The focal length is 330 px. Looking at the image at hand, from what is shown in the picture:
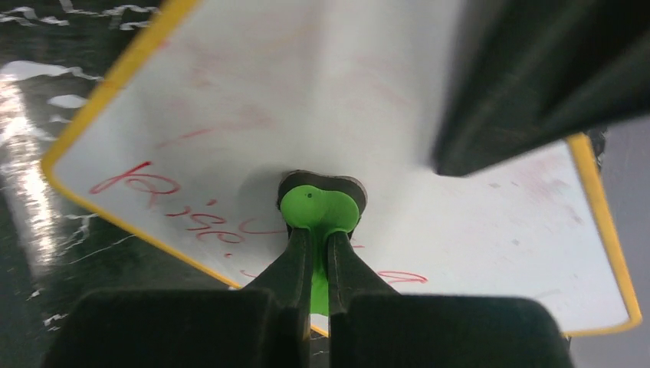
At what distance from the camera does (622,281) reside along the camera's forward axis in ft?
0.550

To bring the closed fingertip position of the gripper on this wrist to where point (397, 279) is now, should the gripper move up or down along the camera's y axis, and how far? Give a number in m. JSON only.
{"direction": "down", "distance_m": 0.034}

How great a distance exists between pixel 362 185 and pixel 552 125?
0.067 metres

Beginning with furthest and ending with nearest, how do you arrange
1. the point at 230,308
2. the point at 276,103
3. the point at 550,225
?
the point at 550,225 > the point at 276,103 > the point at 230,308

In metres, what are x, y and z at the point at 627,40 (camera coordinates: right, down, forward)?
(0.068, -0.033, 0.074)

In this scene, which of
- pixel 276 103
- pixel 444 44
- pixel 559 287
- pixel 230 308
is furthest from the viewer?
pixel 559 287

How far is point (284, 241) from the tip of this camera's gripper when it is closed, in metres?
0.023

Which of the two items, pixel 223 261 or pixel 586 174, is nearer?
pixel 586 174

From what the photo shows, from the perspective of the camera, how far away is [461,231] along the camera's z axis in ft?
0.500

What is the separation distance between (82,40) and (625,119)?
224 mm

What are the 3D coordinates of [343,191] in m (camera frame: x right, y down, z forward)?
(0.007, 0.001, 0.127)

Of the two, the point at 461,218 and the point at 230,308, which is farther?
the point at 461,218

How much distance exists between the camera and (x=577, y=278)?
172 millimetres

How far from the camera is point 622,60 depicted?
7.7 cm

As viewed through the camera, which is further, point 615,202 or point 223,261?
point 615,202

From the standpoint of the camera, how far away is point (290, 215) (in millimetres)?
130

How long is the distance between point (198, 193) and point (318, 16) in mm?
92

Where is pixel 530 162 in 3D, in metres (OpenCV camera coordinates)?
(0.075, -0.009, 0.121)

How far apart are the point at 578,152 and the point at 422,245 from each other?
7.5 cm

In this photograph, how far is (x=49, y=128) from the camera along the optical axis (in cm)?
16.4

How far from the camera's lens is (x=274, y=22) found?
3.68 inches

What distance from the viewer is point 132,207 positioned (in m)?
0.156

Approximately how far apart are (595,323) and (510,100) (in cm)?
19.1

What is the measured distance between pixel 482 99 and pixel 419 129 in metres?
0.026

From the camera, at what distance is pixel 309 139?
124mm

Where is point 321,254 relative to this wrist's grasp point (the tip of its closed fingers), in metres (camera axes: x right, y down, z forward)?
(0.006, 0.006, -0.035)

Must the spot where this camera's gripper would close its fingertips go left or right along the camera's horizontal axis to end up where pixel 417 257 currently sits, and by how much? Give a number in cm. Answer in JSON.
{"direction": "right", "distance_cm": 5.5}
